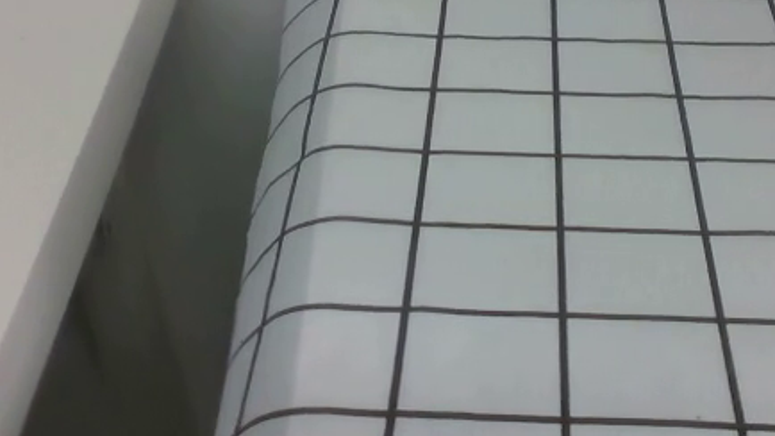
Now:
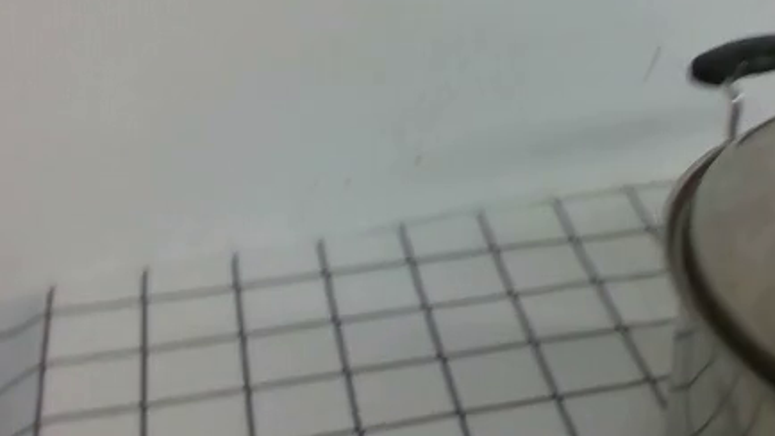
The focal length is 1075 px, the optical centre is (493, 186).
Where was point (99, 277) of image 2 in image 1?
out of view
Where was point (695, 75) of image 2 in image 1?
out of view
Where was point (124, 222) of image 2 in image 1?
out of view
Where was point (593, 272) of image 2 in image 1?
out of view
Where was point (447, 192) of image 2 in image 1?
out of view
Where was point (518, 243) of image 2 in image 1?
out of view
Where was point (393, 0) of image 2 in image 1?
out of view
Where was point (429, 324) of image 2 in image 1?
out of view
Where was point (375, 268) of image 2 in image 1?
out of view
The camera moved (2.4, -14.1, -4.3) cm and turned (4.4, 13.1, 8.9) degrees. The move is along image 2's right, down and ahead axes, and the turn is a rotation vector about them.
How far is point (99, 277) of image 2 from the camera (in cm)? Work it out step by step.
In image 1: out of view, so can't triangulate
Depth by eye: about 57.5 cm
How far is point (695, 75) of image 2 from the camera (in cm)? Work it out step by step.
In image 1: out of view, so can't triangulate
Depth by eye: about 51.6 cm
